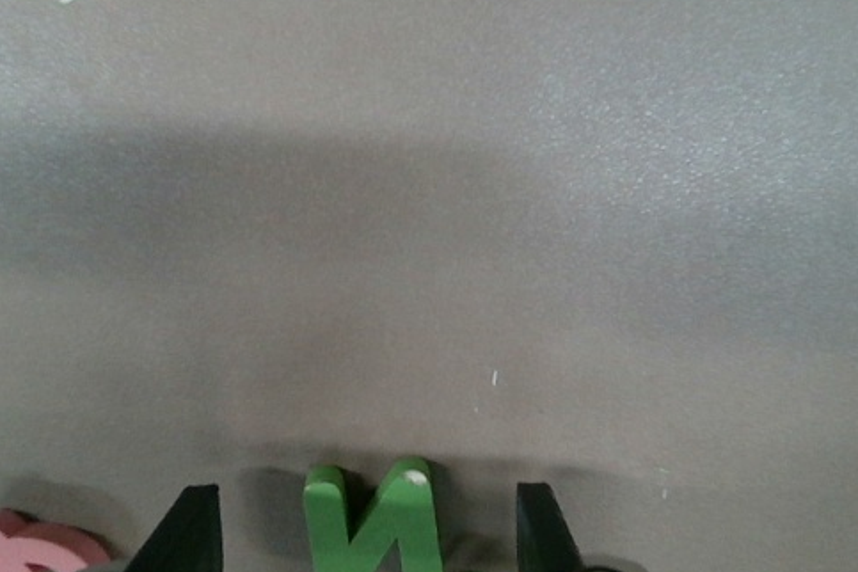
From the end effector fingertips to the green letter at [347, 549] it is 0.4 in.
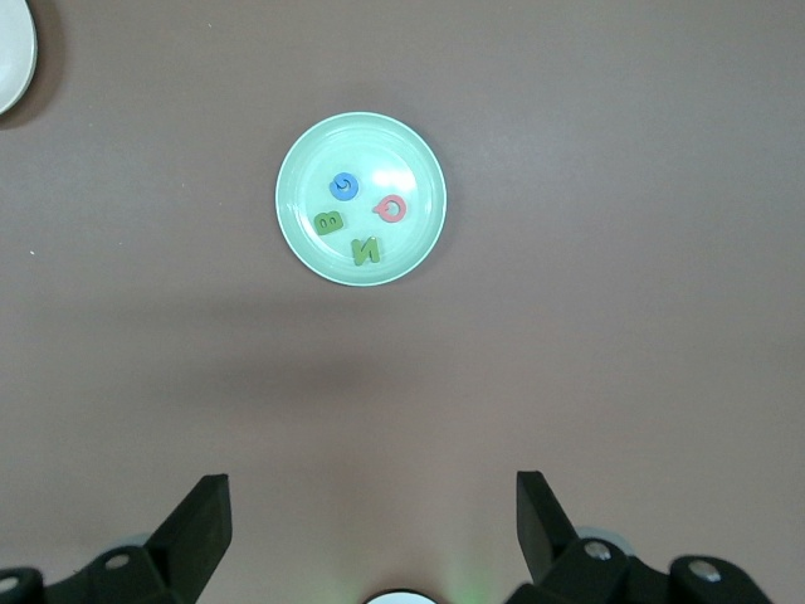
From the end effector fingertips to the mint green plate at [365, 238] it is 17.7 in.
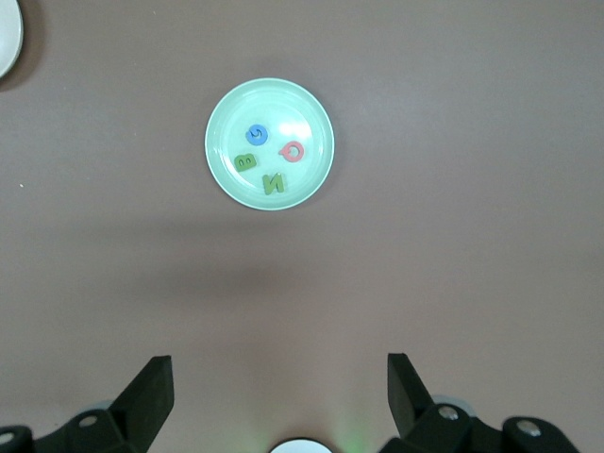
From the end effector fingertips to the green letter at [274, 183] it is 17.4 in.
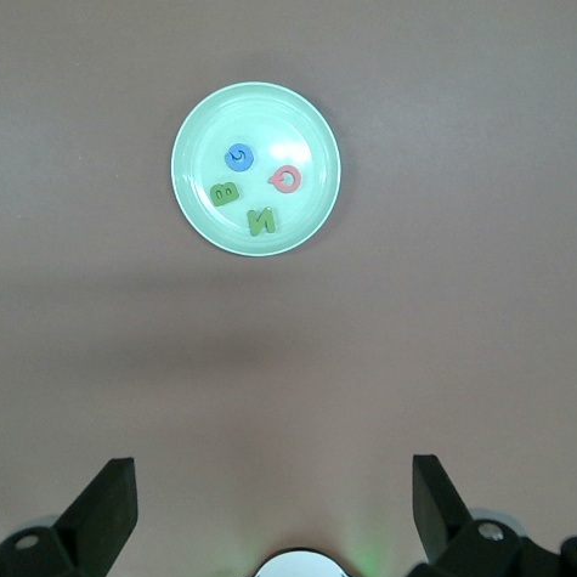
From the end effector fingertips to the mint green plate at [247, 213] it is 17.6 in.
